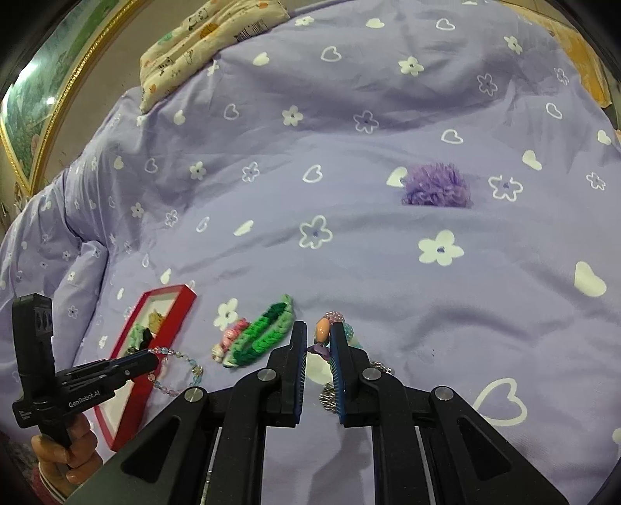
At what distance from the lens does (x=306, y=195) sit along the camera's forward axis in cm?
35.3

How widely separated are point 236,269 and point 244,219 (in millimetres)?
108

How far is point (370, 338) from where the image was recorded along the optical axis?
17.8 centimetres

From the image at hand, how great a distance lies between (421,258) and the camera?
0.201 meters

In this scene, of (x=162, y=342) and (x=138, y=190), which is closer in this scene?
(x=162, y=342)

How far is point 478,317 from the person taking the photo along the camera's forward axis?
14.2 cm

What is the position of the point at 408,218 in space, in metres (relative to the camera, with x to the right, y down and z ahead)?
(0.095, -0.049, 0.228)

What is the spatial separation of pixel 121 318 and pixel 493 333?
0.681 m

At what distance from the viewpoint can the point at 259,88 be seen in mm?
377

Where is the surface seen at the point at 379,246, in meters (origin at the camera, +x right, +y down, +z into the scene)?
(0.064, -0.020, 0.231)

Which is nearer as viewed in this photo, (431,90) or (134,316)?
(431,90)

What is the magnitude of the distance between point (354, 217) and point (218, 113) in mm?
412

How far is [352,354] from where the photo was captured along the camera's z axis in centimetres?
9.2

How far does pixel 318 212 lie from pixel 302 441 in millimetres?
253

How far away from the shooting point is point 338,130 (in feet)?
1.253

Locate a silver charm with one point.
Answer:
(330, 392)

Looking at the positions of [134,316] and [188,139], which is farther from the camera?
[188,139]

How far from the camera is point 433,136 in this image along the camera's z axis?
0.312m
